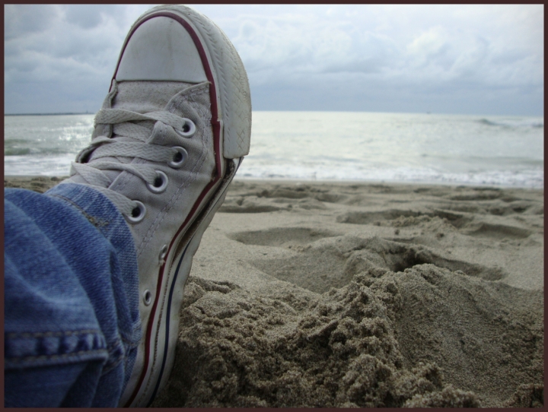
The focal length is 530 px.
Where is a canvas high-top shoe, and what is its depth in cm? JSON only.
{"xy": [167, 163], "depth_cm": 30.2}
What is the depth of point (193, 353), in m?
0.272
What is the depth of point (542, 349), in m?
0.289
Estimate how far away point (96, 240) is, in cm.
22.5
